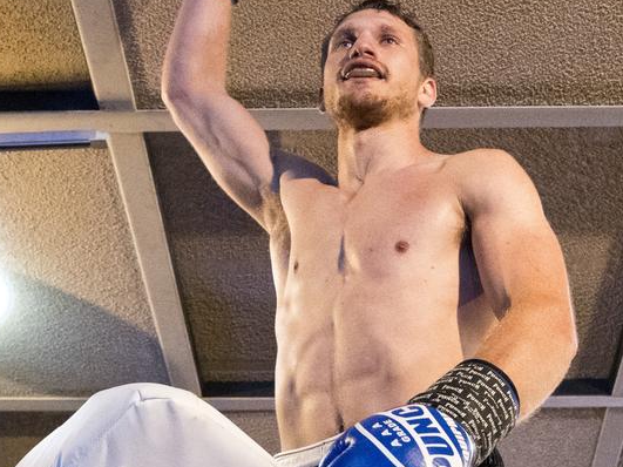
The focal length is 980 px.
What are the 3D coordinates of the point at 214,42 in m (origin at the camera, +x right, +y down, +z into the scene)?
(-0.18, -0.36, 1.85)

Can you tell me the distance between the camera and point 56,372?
287 cm

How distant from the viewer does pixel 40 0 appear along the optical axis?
207 cm

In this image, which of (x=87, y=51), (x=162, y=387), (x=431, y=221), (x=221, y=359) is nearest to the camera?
(x=162, y=387)

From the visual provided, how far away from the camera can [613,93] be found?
7.16 ft

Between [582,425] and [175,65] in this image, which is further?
[582,425]

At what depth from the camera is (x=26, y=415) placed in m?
3.04

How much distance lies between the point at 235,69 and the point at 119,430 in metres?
1.16

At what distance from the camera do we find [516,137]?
227 cm

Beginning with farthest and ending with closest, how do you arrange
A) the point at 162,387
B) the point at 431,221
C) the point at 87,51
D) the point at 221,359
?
the point at 221,359 → the point at 87,51 → the point at 431,221 → the point at 162,387

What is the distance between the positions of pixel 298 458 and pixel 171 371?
1.40 metres

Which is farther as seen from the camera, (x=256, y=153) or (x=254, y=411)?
(x=254, y=411)

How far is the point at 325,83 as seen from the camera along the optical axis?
1.98 m

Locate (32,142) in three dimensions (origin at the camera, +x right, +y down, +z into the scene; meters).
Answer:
(-0.64, -0.21, 2.27)

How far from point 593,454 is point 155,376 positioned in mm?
1383

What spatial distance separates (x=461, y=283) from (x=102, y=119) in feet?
3.12

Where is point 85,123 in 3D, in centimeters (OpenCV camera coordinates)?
(-52, -25, 224)

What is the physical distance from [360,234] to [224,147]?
1.15 feet

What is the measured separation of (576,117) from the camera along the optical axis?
7.24 ft

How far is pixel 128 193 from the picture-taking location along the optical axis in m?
2.39

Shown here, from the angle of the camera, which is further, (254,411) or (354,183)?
(254,411)

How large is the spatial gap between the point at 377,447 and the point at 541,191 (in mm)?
1470

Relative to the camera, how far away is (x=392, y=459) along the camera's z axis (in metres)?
1.04
